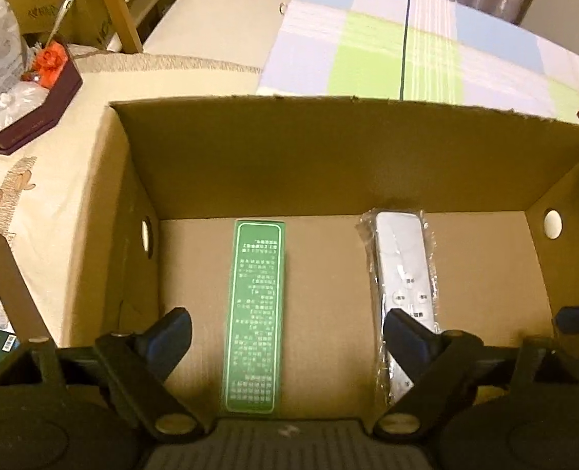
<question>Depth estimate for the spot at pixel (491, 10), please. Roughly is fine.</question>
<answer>115cm</answer>
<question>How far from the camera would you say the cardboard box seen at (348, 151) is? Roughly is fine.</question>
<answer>22cm</answer>
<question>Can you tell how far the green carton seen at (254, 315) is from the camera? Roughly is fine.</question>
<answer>21cm</answer>
